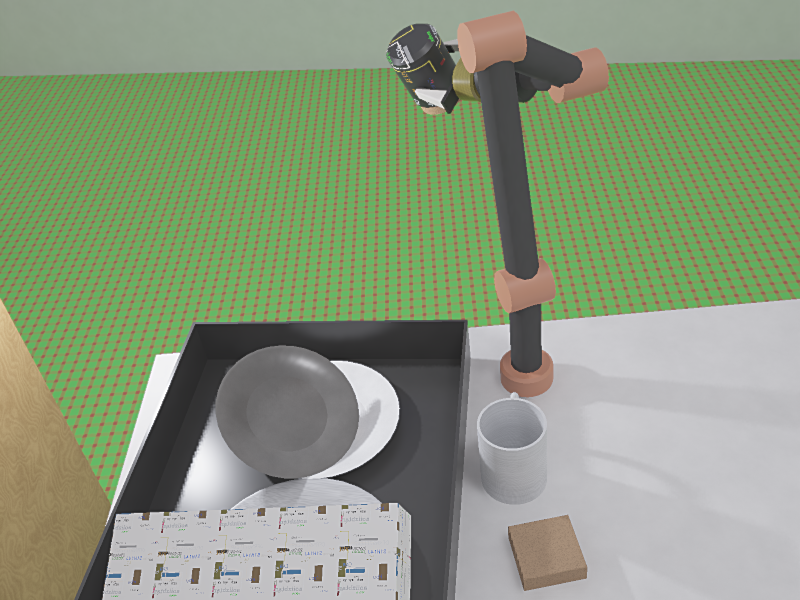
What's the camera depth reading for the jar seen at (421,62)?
1159 millimetres
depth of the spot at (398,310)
2449 millimetres
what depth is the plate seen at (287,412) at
1133 millimetres
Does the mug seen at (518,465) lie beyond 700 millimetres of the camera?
yes
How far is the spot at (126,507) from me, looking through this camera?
1037 millimetres
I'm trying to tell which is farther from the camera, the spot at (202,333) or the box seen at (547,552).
the spot at (202,333)
